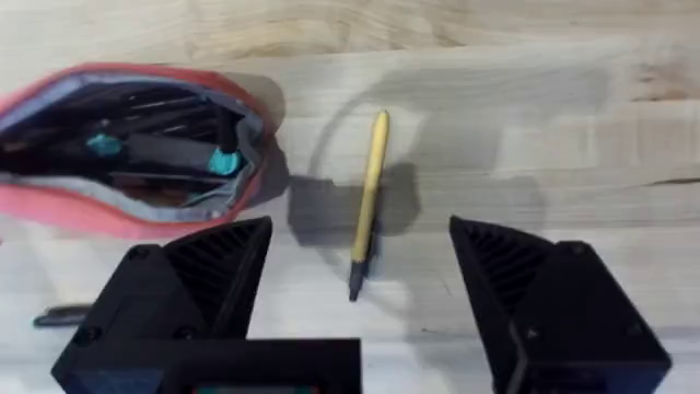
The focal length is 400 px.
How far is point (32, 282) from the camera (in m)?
0.342
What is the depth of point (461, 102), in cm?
29.4
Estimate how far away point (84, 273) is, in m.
0.337
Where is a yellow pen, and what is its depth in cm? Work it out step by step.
Position in the image: (368, 205)
Edge pixels: (352, 300), (383, 110)
Span in the image = √((383 − 352)² + (300 − 110)²) = 193 px
True span ≈ 14.9 cm
Depth = focal length × true span ÷ span in the image = 400 × 14.9 ÷ 193 = 30.9 cm
